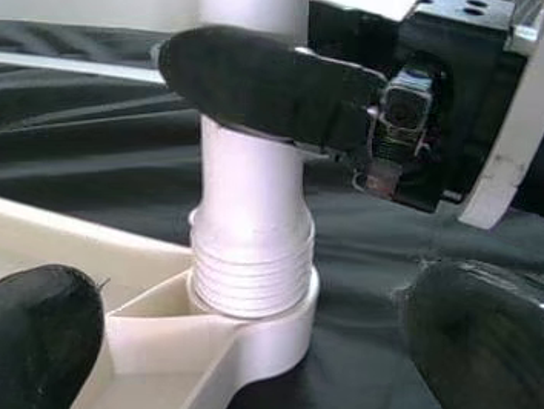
Prompt: Camera distance of the spot at pixel x=414, y=97, in millimetres? Roughly is fine.
Response: ~147 mm

Prompt: Which of these is closer to the viewer: the spot at pixel x=509, y=28 or the spot at pixel x=211, y=197?
Response: the spot at pixel x=509, y=28

Prompt: The spot at pixel x=325, y=66 — depth, in millimetres? Roughly is fine.
Response: ~158 mm

Prompt: Check if the spot at pixel x=283, y=191 is closer to camera than the spot at pixel x=518, y=346.
Response: no

Prompt: depth of the spot at pixel x=418, y=39
(Unit: millimetres) Roughly is fine.
Response: ~158 mm

